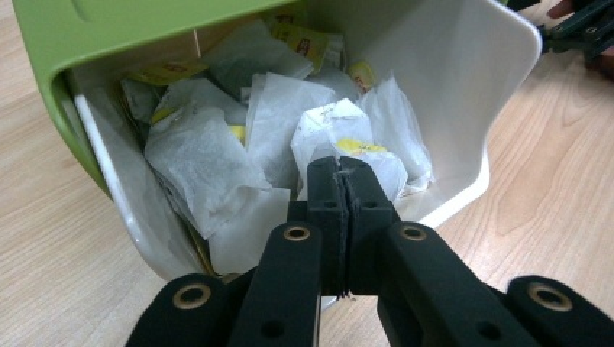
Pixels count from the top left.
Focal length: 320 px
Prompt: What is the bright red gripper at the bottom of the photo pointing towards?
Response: The gripper is black rather than red, and it points towards the whitish packets in the container.

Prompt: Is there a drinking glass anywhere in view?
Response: No, there is no drinking glass in view.

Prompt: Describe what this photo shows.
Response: A green and white container sits on a pale wood-grain surface, holding a pile of thin whitish packets with some yellow tags among them. The black jaws of a gripper reach up from the bottom of the view in front of the packets. Part of another dark mechanism and a bit of a hand can be seen at the top right.

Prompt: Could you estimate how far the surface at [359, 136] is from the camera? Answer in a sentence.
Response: In this image, the depth of the surface at [359, 136] is roughly 14.5 cm.

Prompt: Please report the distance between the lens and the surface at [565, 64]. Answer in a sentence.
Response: The range from the camera to the surface at [565, 64] is 29.1 cm.

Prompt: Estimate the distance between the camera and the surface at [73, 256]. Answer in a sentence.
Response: From where the picture was taken, the surface at [73, 256] is about 16.7 cm away.

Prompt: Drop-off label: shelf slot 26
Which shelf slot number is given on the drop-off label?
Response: The label gives shelf slot 26.

